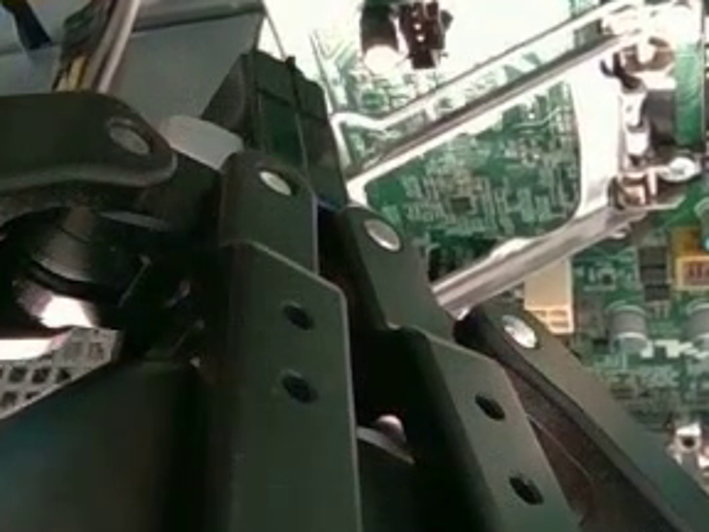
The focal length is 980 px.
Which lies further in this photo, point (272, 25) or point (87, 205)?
point (272, 25)

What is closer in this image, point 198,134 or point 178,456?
point 178,456

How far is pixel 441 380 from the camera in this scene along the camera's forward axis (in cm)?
9.9

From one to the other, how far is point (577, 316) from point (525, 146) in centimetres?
5.9

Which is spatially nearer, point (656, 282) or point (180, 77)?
point (180, 77)

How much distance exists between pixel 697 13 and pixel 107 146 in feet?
0.341

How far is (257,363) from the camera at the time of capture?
8.5 cm

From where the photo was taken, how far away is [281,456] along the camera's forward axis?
7.6 centimetres

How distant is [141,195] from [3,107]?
0.060ft

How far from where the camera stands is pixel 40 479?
0.070 metres

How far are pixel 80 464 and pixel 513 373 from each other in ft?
0.205

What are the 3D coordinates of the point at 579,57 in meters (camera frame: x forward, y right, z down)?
(0.172, 0.038, -0.036)

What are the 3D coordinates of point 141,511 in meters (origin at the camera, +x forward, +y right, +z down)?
(0.073, -0.016, 0.018)

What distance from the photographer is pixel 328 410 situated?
0.278ft

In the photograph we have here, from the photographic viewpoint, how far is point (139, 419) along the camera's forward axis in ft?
0.266

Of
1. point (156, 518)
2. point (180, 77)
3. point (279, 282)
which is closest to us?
point (156, 518)

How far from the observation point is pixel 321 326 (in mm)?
96

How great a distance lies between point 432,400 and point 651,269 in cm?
13.8

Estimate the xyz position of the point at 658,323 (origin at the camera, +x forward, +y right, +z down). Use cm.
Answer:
(23.9, 6.9, 1.3)

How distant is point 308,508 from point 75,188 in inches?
1.81

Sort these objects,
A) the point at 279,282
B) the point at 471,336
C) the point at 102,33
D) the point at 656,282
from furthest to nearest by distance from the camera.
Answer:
1. the point at 656,282
2. the point at 102,33
3. the point at 471,336
4. the point at 279,282

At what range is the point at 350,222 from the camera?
13.1cm

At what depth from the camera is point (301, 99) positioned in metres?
0.155
